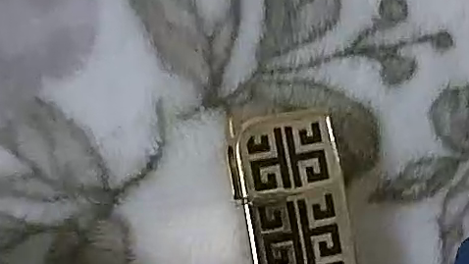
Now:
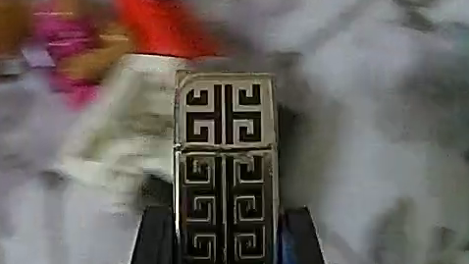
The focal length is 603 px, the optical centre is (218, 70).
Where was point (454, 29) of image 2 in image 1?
out of view
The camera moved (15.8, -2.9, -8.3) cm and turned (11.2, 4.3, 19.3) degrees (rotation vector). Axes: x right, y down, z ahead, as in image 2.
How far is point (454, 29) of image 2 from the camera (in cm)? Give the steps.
Same point in image 1: out of view, so can't triangulate
Estimated depth ~ 24.6 cm
